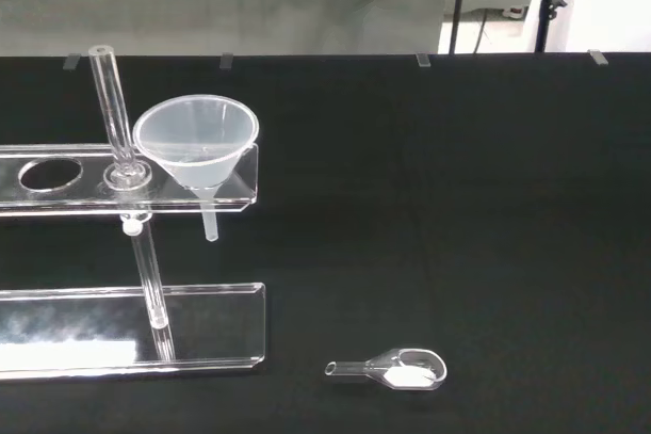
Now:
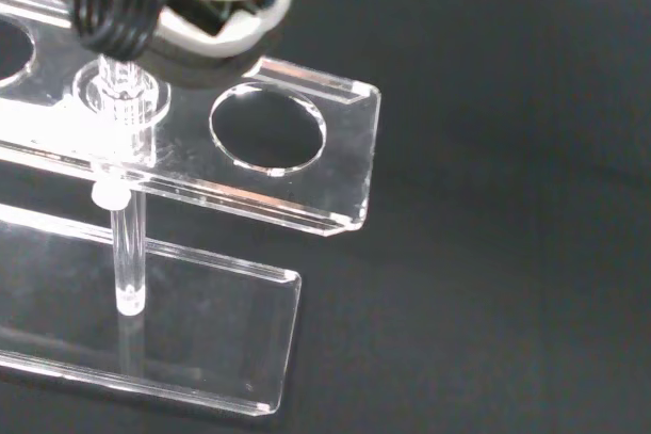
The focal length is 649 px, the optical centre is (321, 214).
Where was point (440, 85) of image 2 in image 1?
[337, 155]
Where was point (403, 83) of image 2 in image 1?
[311, 160]
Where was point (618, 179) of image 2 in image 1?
[470, 182]
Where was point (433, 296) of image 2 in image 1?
[354, 277]
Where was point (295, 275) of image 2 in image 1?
[261, 285]
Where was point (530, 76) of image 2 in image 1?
[398, 135]
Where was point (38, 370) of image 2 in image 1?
[112, 372]
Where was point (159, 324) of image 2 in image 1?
[180, 330]
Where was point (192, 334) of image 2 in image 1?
[202, 331]
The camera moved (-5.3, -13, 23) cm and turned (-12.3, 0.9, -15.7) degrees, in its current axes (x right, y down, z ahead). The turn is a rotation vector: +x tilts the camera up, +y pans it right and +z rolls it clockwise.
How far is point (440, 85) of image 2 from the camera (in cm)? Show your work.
Same point in image 1: (337, 155)
Lens distortion: small
Without the rotation = (337, 155) rotated by (12.3, -0.9, 15.7) degrees = (363, 17)
Disparity in x = 363 - 440 = -77 px
Pixels from centre = 363 - 321 = 42 px
Depth = (focal length * move right - pixels from centre * move ahead) / disparity = (649 * (-5.3) - 42 * 23) / (-77) = (-3439.7 - 966) / (-77) = -4405.7 / (-77) = 57.2 cm
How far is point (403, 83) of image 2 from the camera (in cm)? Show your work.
Same point in image 1: (311, 160)
Lens distortion: small
Without the rotation = (311, 160) rotated by (12.3, -0.9, 15.7) degrees = (335, 14)
Disparity in y = 14 - 83 = -69 px
Pixels from centre = 14 - 214 = -200 px
Depth = (focal length * move down - pixels from centre * move ahead) / disparity = (649 * (-13) - (-200) * 23) / (-69) = (-8437 - (-4600)) / (-69) = -3837 / (-69) = 55.6 cm
